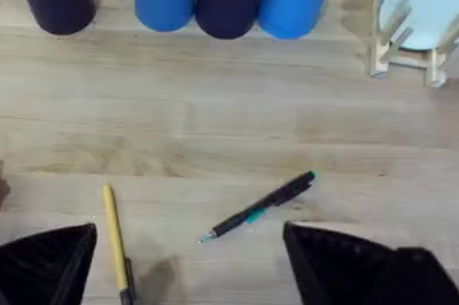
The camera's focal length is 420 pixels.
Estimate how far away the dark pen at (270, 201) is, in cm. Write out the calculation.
True span ≈ 14.2 cm
Endpoints: (203, 242), (315, 175)
Span in pixels = √((315 - 203)² + (242 - 175)²) = 131 px
Depth = focal length × true span / span in pixels = 420 × 14.2 / 131 = 45.5 cm
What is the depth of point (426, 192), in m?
0.463
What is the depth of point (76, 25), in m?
0.495
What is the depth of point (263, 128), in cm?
47.8
